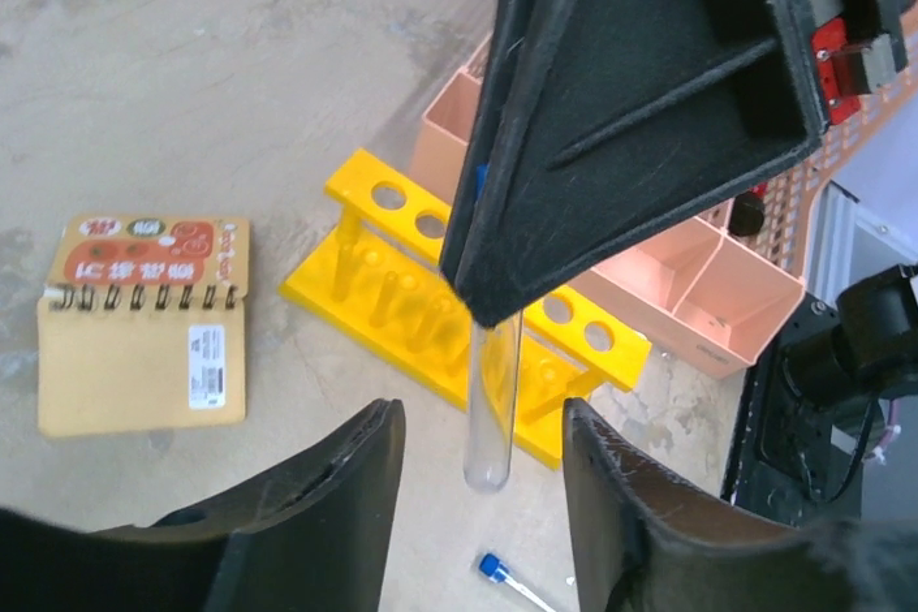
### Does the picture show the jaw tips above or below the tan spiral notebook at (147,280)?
Below.

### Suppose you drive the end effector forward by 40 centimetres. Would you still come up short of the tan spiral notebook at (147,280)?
No.

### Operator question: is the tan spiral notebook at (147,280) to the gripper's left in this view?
Yes.

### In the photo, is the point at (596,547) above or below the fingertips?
Below.

